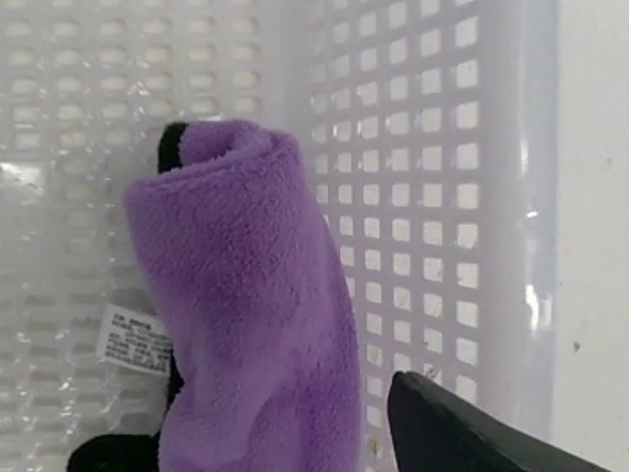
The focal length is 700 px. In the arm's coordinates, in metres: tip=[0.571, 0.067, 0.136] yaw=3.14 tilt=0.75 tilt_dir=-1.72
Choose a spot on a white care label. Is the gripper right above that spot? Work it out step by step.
White care label: pixel (132, 339)
Spot straight below the gripper: (168, 336)
Error right in the picture ≈ -0.009 m
Error up in the picture ≈ -0.011 m
Picture right, in the arm's axes = (cos(yaw), sin(yaw)) = (cos(3.14), sin(3.14)) = (-1.000, 0.002)
Picture up, in the arm's axes = (-sin(yaw), cos(yaw)) = (-0.002, -1.000)
Move = error right × picture right + error up × picture up = -0.009 × (-1.000, 0.002) + (-0.011) × (-0.002, -1.000) = (0.009, 0.011) m
Target = tip + move = (0.571, 0.067) + (0.009, 0.011) = (0.580, 0.078) m
Length of the move = √(0.009² + 0.011²) = 0.014 m
Lined up (within 0.02 m)? 0.014 < 0.02, so yes
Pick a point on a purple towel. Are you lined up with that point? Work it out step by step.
Purple towel: pixel (236, 250)
Spot straight below the gripper: (168, 336)
Error right in the picture ≈ 0.017 m
Error up in the picture ≈ 0.026 m
Picture right, in the arm's axes = (cos(yaw), sin(yaw)) = (cos(3.14), sin(3.14)) = (-1.000, 0.002)
Picture up, in the arm's axes = (-sin(yaw), cos(yaw)) = (-0.002, -1.000)
Move = error right × picture right + error up × picture up = 0.017 × (-1.000, 0.002) + 0.026 × (-0.002, -1.000) = (-0.017, -0.026) m
Target = tip + move = (0.571, 0.067) + (-0.017, -0.026) = (0.554, 0.041) m
Length of the move = √((-0.017)² + (-0.026)²) = 0.031 m
Lined up (within 0.02 m)? 0.031 ≥ 0.02, so no
